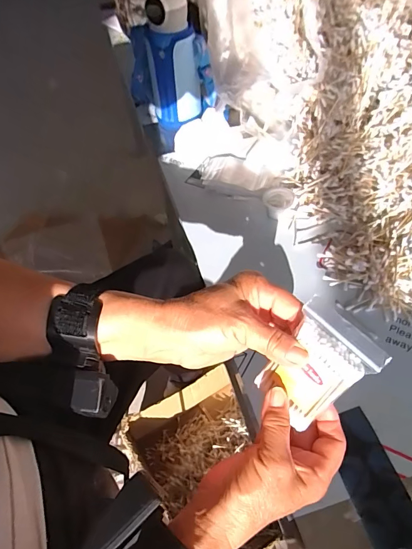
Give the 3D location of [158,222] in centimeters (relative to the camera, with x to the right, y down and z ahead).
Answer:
(-15.7, -15.3, 128.6)

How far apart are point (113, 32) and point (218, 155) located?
0.616m

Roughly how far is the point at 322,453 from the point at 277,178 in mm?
522

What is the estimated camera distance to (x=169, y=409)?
76.4cm

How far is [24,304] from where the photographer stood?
264 mm

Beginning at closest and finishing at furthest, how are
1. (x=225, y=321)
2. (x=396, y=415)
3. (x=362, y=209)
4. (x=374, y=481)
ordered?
(x=225, y=321) < (x=374, y=481) < (x=396, y=415) < (x=362, y=209)

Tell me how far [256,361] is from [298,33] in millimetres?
605

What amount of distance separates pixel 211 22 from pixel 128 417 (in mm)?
755

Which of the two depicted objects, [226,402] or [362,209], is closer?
[362,209]

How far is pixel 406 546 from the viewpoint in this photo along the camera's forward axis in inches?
11.70

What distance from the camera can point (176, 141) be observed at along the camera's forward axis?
756 mm

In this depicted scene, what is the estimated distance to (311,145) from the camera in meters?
0.706

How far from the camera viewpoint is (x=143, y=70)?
2.680ft

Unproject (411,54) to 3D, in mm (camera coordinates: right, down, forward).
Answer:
(370, -376, 721)

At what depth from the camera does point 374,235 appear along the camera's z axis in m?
0.548

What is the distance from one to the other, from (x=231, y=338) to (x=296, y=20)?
689mm

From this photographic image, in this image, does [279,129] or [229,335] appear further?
[279,129]

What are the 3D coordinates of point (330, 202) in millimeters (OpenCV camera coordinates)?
(207, -109, 619)

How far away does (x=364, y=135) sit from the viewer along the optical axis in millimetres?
677

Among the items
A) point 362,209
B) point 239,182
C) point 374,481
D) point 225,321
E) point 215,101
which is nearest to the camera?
point 225,321

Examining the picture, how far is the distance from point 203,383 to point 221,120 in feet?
1.761

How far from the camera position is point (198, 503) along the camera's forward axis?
22.7cm
